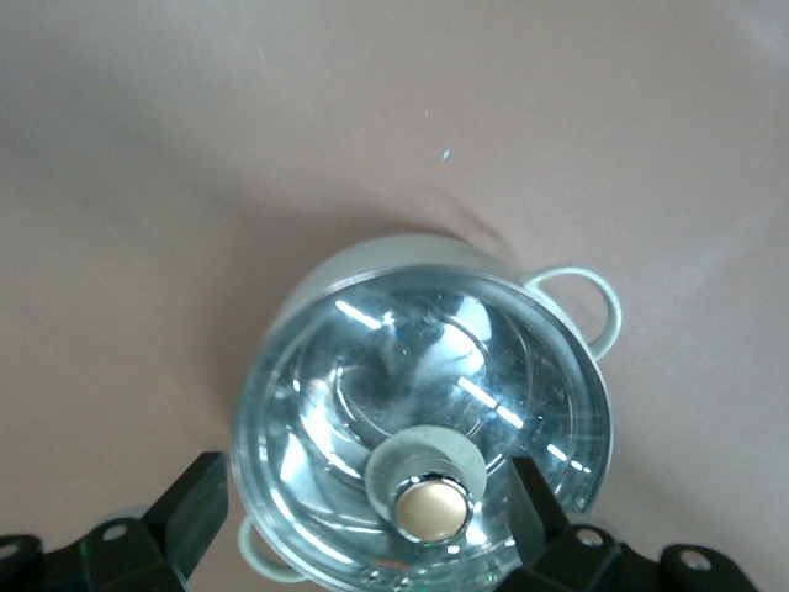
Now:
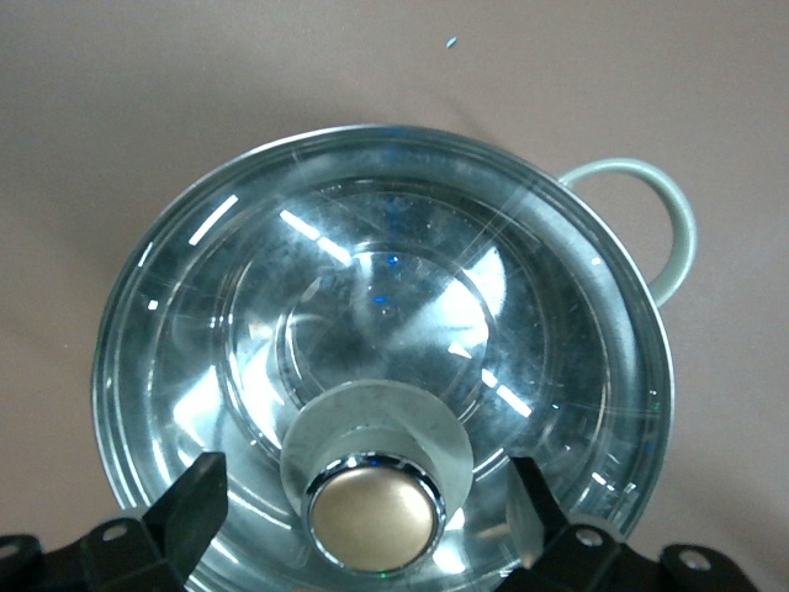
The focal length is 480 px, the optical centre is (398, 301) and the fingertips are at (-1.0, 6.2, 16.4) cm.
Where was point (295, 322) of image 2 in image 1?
[343, 375]
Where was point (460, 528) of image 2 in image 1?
[479, 511]
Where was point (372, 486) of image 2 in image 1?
[428, 492]
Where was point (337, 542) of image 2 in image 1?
[411, 526]
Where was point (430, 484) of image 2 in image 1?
[463, 487]
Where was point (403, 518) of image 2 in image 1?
[449, 509]
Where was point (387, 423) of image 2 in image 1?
[432, 452]
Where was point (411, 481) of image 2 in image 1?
[451, 487]
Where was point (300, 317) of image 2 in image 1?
[347, 371]
